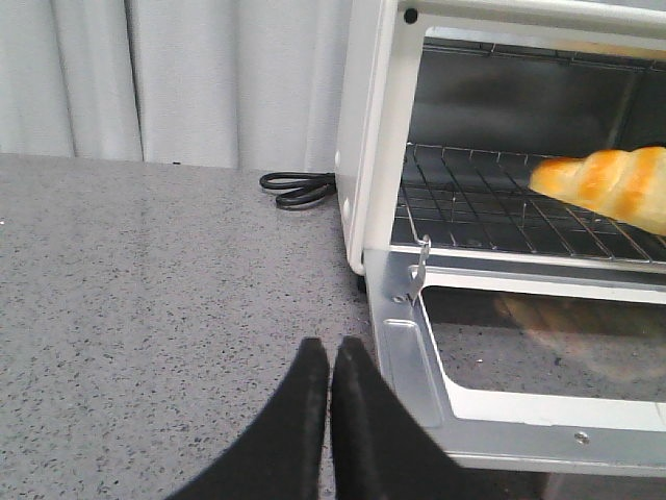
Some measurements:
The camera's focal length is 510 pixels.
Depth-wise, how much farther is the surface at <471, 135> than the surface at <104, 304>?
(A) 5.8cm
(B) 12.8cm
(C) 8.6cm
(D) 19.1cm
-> D
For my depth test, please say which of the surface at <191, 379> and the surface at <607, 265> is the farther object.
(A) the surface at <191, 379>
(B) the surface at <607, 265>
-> B
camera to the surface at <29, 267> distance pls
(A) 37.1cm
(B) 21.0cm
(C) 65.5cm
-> A
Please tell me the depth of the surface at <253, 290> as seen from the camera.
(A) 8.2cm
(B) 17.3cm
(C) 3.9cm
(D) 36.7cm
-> D
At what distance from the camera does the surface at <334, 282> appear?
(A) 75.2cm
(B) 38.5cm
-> B
